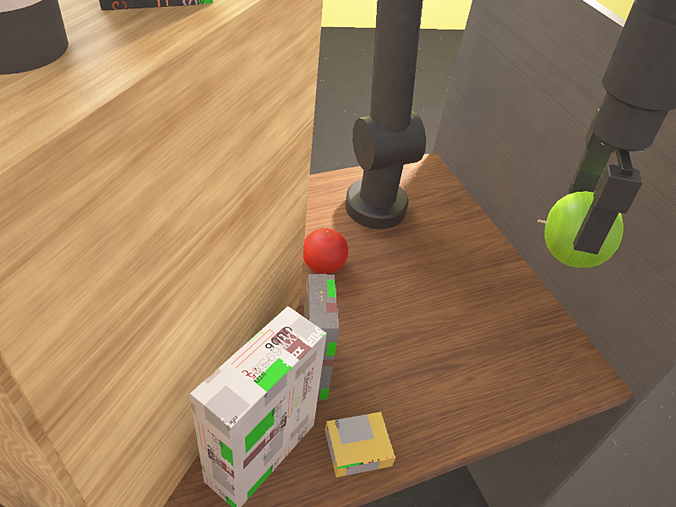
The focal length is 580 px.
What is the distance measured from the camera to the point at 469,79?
1.136 m

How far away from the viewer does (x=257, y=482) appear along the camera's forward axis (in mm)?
739

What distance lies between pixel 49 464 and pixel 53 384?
8.7cm

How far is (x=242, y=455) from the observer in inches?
25.19

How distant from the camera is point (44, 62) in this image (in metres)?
0.385

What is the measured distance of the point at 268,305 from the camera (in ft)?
2.684

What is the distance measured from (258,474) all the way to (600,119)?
560 millimetres

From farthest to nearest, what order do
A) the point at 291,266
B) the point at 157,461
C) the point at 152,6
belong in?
the point at 291,266 > the point at 157,461 > the point at 152,6

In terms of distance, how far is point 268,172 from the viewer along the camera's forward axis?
642 millimetres

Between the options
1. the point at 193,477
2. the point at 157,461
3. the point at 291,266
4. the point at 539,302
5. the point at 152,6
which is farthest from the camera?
the point at 539,302

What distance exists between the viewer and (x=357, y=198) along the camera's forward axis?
3.671 ft

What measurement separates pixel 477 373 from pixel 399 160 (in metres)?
0.385

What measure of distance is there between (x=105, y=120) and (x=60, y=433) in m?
0.250

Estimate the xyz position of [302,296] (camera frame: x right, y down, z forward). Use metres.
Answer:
(-0.061, 0.072, 0.984)

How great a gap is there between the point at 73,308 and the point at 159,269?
9.9cm

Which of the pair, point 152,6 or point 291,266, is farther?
point 291,266

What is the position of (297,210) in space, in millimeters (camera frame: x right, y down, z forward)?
(-55, -57, 780)

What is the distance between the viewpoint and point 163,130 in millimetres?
431

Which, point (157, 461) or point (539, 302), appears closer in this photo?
point (157, 461)

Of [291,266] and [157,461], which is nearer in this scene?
[157,461]

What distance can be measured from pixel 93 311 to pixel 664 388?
1.771 metres

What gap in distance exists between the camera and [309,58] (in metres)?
0.630

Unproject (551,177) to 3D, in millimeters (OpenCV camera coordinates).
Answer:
(360, -129, 981)
